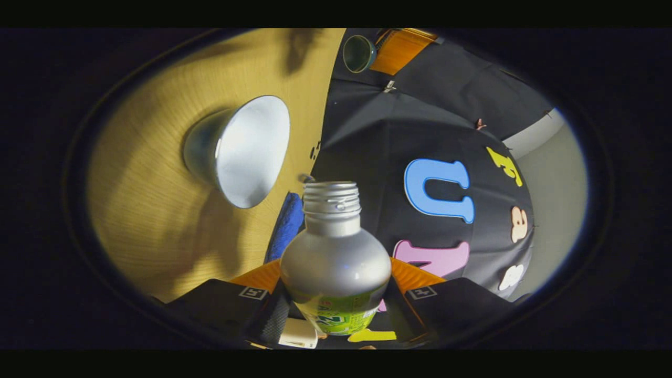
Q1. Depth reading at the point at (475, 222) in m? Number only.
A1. 0.480

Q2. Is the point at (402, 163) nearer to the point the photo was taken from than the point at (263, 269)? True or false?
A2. False.

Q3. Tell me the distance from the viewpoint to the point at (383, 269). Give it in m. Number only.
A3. 0.084

